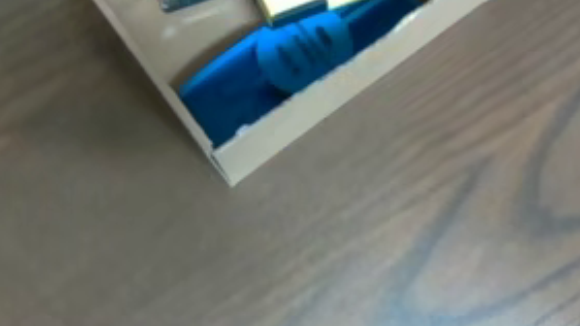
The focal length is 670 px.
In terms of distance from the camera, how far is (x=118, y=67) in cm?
40.0

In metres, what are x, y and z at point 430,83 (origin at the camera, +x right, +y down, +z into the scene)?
(0.081, -0.046, 0.394)

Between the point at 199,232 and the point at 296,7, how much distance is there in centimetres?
13.7

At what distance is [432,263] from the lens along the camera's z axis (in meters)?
0.375

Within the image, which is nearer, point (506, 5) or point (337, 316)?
point (337, 316)

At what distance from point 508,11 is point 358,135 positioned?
0.386ft

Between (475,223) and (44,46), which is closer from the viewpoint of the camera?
(475,223)

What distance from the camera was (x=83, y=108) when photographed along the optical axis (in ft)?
1.298

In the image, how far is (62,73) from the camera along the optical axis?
1.313 ft

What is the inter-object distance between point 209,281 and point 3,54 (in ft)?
0.619

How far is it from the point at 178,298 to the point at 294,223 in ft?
0.252

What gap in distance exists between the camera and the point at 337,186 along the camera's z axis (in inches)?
15.10

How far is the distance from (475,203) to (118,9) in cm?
23.9

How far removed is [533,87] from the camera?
393mm

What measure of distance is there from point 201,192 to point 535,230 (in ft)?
0.617

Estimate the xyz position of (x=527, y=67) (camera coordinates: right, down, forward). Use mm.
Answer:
(138, -56, 395)

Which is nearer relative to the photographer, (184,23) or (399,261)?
(399,261)

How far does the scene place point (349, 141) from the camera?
0.388 metres

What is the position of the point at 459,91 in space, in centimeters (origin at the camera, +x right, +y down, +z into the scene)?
(9.8, -4.1, 39.3)

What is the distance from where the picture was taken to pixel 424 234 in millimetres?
378

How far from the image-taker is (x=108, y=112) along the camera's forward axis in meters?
0.395
